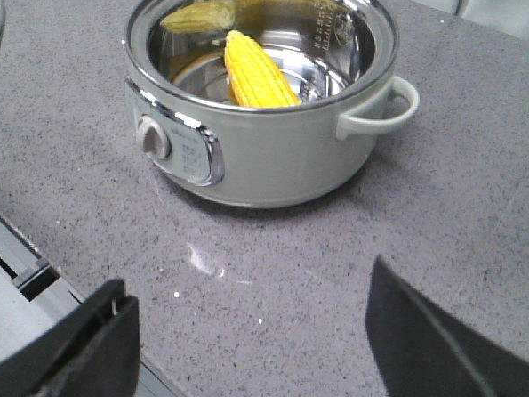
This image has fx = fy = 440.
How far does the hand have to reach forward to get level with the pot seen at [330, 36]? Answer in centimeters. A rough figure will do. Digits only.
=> 38
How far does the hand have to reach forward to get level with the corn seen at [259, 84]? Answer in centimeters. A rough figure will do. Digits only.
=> 31
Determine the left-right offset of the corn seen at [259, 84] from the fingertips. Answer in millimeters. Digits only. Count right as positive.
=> +11
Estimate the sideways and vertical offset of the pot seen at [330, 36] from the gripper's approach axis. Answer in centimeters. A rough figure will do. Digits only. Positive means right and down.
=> (+9, -6)
